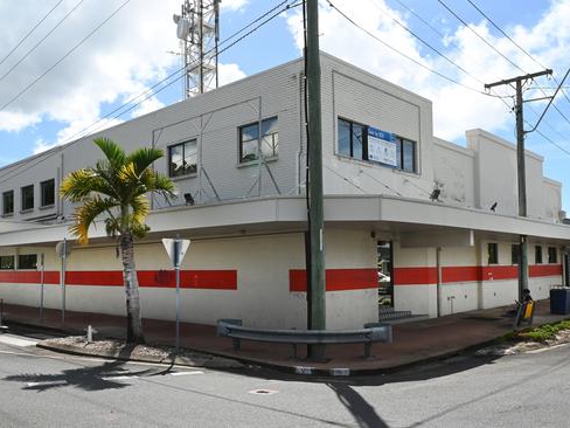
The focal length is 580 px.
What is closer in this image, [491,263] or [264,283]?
[264,283]

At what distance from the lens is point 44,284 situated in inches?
1043

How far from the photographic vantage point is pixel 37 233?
21.9 m

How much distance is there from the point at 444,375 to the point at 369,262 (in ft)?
21.0

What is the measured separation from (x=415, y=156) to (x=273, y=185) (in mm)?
6503

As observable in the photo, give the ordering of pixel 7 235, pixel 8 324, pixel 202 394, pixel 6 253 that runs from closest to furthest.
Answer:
pixel 202 394 < pixel 8 324 < pixel 7 235 < pixel 6 253

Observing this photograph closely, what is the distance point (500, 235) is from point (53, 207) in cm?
2019

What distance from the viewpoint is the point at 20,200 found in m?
30.5

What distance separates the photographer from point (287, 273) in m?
15.5

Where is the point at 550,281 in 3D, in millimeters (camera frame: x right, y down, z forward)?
(13691, 3465, 30456)

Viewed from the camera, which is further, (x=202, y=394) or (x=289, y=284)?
(x=289, y=284)

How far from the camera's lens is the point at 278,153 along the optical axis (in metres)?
16.7

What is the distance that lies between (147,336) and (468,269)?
12.7 meters

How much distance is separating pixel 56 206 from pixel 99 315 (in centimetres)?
810

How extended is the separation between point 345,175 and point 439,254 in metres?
5.53

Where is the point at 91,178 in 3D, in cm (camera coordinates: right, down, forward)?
(-464, -86, 1363)

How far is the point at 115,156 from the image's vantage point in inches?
545

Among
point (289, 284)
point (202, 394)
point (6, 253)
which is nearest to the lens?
point (202, 394)

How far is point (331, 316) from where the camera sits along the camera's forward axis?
15414 millimetres

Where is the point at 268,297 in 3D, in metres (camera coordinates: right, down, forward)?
(-0.47, 2.32, 15.98)

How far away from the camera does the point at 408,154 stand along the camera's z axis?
20.5m

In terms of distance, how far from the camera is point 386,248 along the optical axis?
19028 millimetres

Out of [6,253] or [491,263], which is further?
[6,253]
